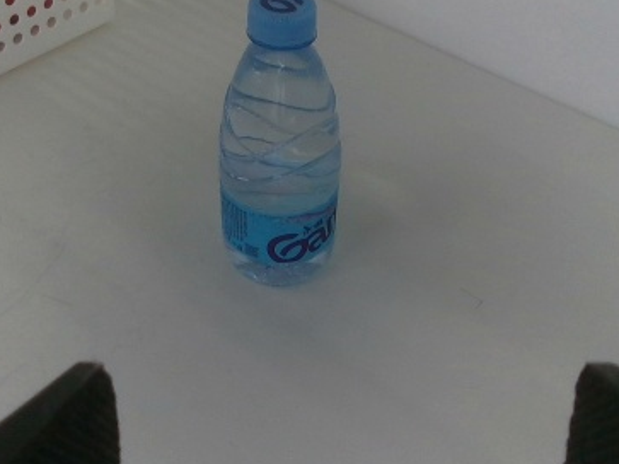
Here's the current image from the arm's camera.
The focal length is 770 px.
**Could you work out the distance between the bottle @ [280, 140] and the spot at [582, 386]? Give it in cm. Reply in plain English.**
In the real scene, the bottle @ [280, 140] and the spot at [582, 386] are separated by 26.9 centimetres, point to point.

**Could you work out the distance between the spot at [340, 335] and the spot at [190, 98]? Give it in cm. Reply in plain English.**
In the real scene, the spot at [340, 335] and the spot at [190, 98] are separated by 23.4 centimetres, point to point.

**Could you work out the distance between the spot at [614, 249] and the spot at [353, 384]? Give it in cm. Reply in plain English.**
In the real scene, the spot at [614, 249] and the spot at [353, 384] are separated by 19.3 centimetres, point to point.

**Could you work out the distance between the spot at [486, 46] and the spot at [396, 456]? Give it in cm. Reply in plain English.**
In the real scene, the spot at [486, 46] and the spot at [396, 456] are separated by 35.8 centimetres, point to point.

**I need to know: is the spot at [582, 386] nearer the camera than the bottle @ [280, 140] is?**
yes

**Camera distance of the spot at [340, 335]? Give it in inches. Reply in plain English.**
From the lens, the spot at [340, 335] is about 16.8 inches away.

